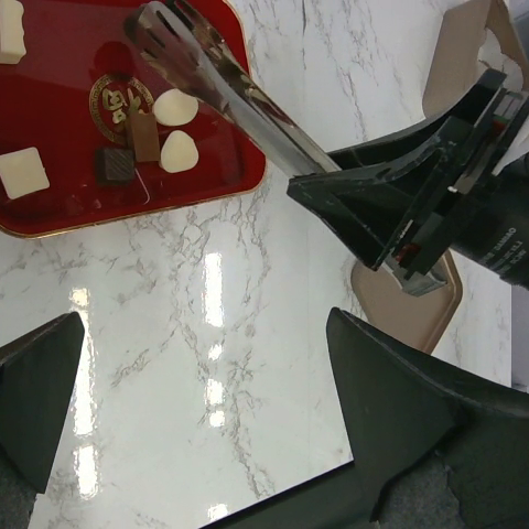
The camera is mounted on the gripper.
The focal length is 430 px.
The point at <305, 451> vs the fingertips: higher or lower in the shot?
lower
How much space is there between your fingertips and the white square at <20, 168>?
approximately 18.7 cm
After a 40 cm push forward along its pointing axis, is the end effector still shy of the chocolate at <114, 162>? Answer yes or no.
no
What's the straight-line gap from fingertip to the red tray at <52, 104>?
approximately 22.7 cm
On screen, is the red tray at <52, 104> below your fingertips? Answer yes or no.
no
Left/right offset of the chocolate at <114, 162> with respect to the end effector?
6.5 cm to the left
